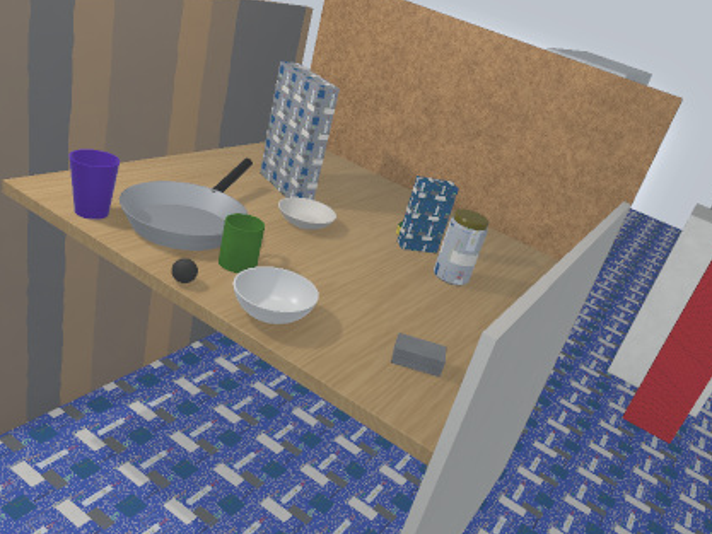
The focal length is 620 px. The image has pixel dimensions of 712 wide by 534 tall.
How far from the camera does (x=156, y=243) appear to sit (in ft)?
3.891

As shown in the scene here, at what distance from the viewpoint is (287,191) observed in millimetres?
1523

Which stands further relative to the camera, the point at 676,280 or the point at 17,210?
the point at 676,280

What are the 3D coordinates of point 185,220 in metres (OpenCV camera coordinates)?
(-0.342, -0.093, 1.288)

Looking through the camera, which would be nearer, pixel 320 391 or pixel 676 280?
pixel 320 391

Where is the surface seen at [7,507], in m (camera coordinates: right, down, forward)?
(-0.780, 0.542, 1.457)

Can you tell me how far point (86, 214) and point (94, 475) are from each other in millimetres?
735

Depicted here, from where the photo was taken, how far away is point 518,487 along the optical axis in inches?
73.67

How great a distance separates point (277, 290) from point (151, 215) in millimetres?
341

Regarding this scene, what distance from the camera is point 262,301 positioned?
1093 mm

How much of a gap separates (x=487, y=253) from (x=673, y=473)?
1236mm

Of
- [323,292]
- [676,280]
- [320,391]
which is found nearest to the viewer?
[320,391]

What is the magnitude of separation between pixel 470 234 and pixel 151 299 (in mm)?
1026

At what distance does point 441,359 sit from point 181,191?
680 millimetres

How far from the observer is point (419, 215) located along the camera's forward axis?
4.595 feet

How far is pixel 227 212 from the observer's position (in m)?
1.336

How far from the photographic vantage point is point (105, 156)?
1221 mm

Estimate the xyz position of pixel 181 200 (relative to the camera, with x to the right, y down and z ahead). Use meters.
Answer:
(-0.365, -0.140, 1.347)

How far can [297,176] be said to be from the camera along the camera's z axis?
147.8 cm

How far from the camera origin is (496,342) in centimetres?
75.4

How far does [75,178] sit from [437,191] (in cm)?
71.8

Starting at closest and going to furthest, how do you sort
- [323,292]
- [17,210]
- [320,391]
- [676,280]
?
[320,391] < [323,292] < [17,210] < [676,280]
